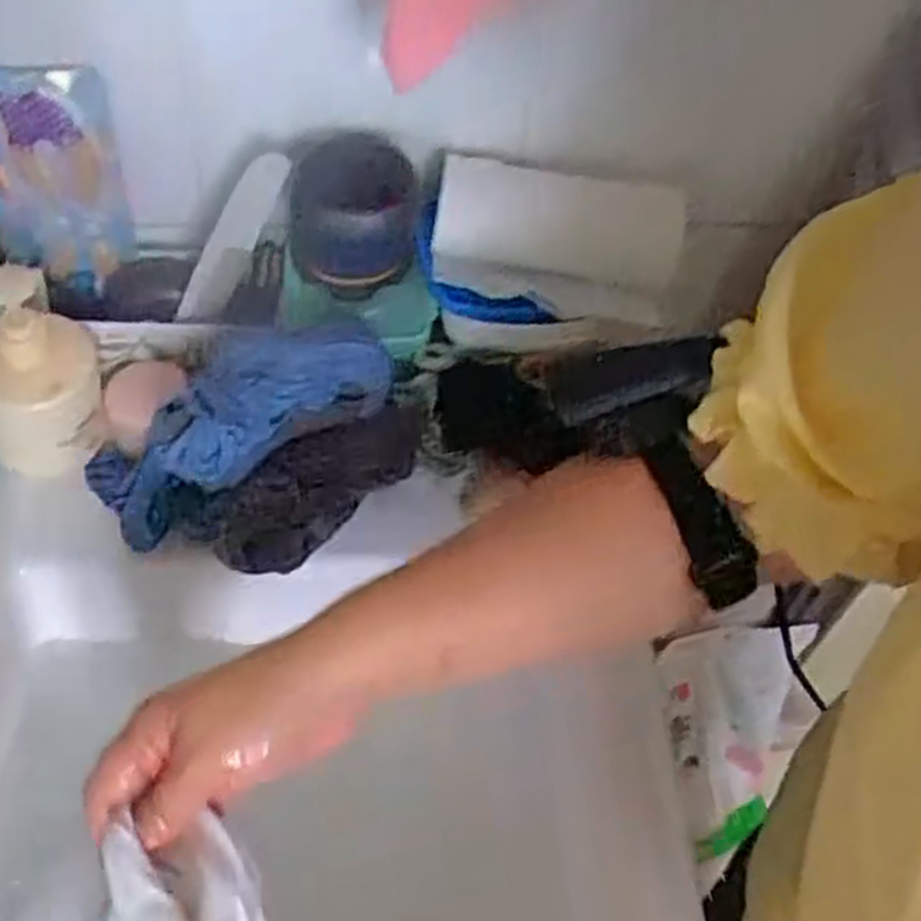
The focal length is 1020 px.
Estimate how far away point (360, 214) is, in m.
0.568
